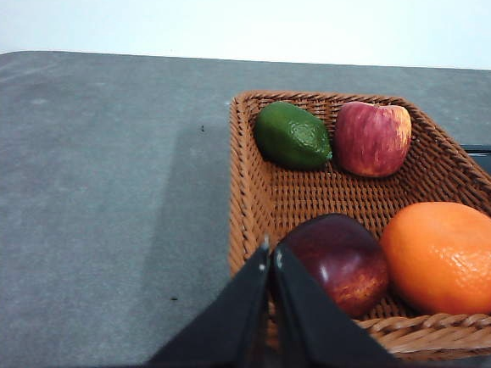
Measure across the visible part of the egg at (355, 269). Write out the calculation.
True size: about 5.7 cm
Edge pixels: (310, 219), (380, 298)
Apparent size = sqrt((380 - 310)^2 + (298 - 219)^2) = 106 px
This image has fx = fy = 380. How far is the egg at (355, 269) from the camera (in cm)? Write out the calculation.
Depth = focal length * true size / apparent size = 380 * 5.7 / 106 = 20.4 cm
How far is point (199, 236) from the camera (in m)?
0.31
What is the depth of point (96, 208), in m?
0.33
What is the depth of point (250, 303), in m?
0.09
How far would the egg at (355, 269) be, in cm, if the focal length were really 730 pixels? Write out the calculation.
Depth = focal length * true size / apparent size = 730 * 5.7 / 106 = 39.3 cm
